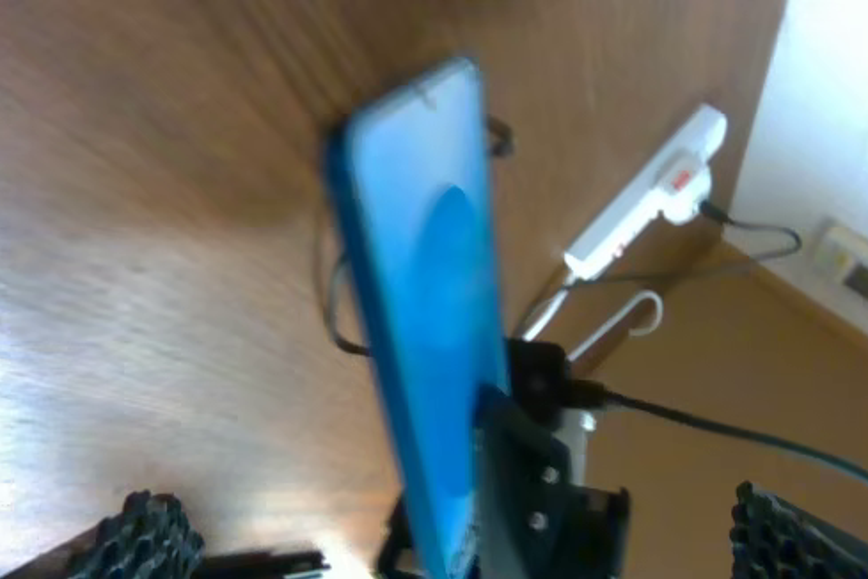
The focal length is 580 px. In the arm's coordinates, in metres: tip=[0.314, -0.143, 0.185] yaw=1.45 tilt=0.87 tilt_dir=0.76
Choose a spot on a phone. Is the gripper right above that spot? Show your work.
Phone: pixel (407, 158)
Going straight down, the gripper lands at: (36, 39)
Offset right in the image ≈ 0.042 m
Offset up in the image ≈ 0.013 m (as if seen from straight overhead; perspective puts the point's pixel below the landing spot)
Image right, in the arm's axes = (cos(yaw), sin(yaw)) = (cos(1.45), sin(1.45)) = (0.121, 0.993)
Image up, in the arm's axes = (-sin(yaw), cos(yaw)) = (-0.993, 0.121)
Move = offset right × image right + offset up × image up = 0.042 × (0.121, 0.993) + 0.013 × (-0.993, 0.121) = (-0.008, 0.043) m
New position = tip + move = (0.314, -0.143) + (-0.008, 0.043) = (0.306, -0.100) m
Length of the move = √((-0.008)² + 0.043²) = 0.044 m
Lined up (within 0.02 m)? 0.044 ≥ 0.02, so no
